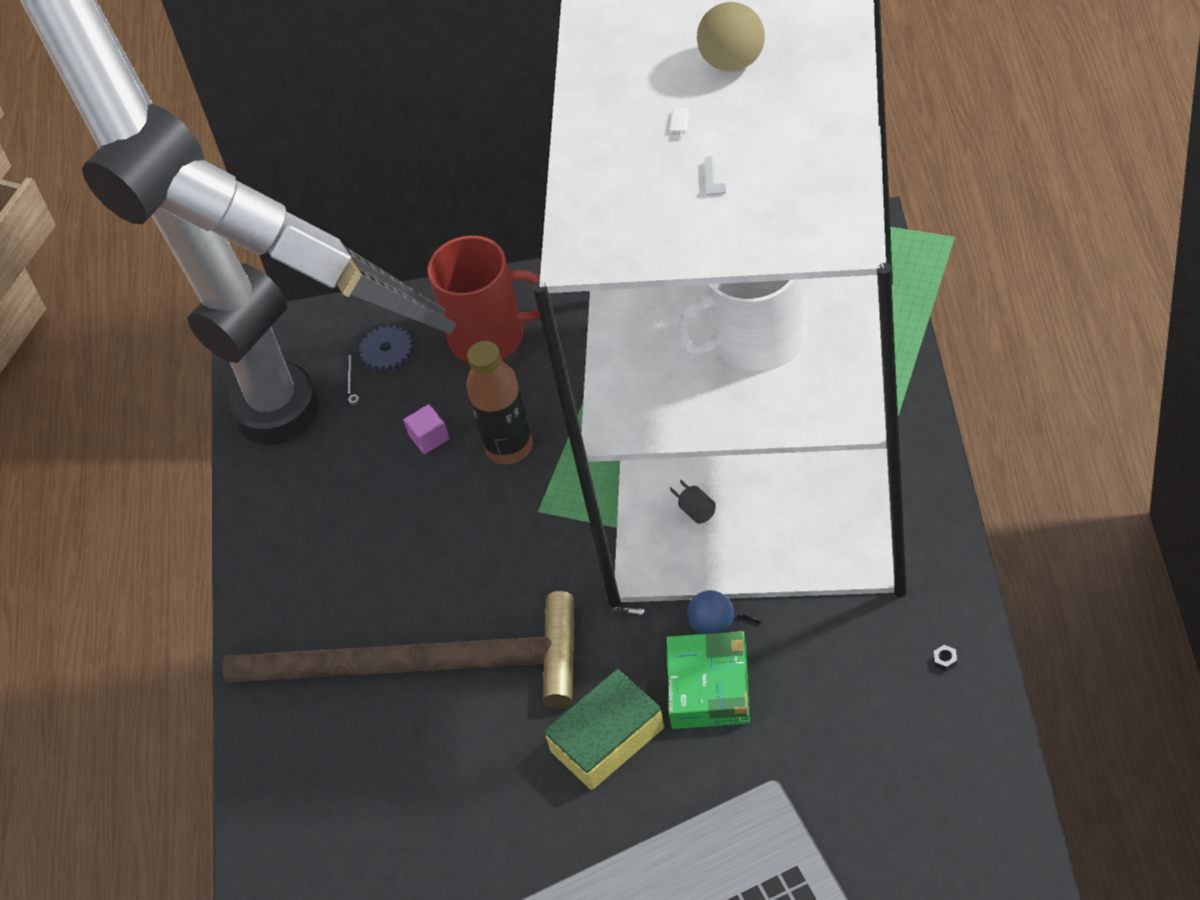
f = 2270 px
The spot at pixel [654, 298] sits 2.04 m from the camera.
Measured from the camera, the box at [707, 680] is 2.03 m away.
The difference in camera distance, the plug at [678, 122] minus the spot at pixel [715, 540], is -0.30 m.
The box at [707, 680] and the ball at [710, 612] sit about 0.07 m from each other.
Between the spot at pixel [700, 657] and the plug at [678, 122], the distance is 0.50 m.
